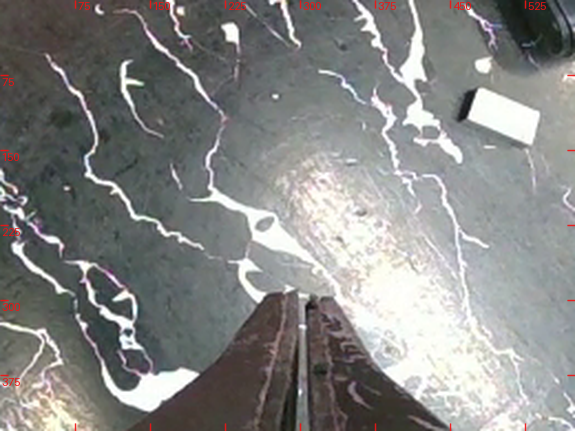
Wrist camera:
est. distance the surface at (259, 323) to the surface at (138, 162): 6.6 inches
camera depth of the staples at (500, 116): 11.8 inches
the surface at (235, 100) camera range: 11.5 inches
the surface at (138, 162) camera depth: 11.3 inches
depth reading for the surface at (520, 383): 12.0 inches
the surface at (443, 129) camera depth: 12.0 inches
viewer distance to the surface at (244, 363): 4.4 inches
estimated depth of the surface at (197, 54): 11.5 inches
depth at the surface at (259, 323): 5.1 inches
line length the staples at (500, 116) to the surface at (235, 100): 3.7 inches
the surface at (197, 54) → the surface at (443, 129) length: 3.5 inches
